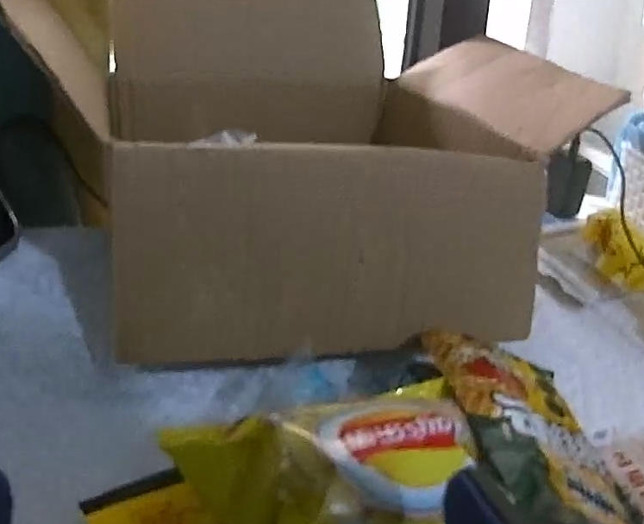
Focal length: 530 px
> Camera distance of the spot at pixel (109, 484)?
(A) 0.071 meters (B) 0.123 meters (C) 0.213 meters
(C)
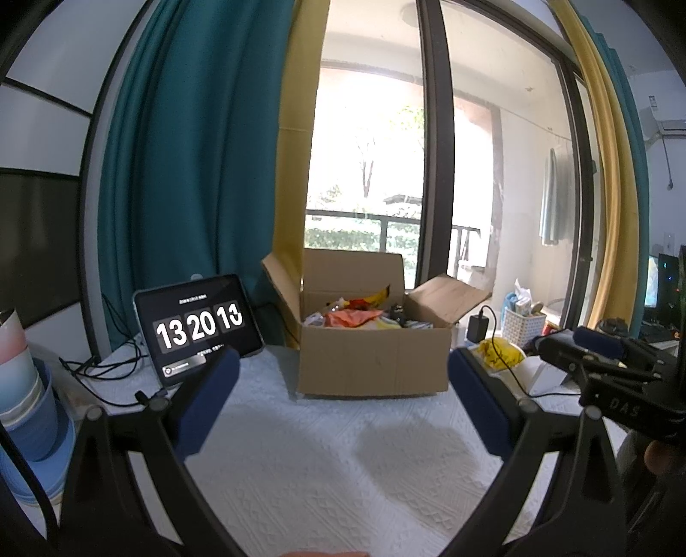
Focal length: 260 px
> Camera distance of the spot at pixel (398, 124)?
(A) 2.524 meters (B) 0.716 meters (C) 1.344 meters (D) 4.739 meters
(B)
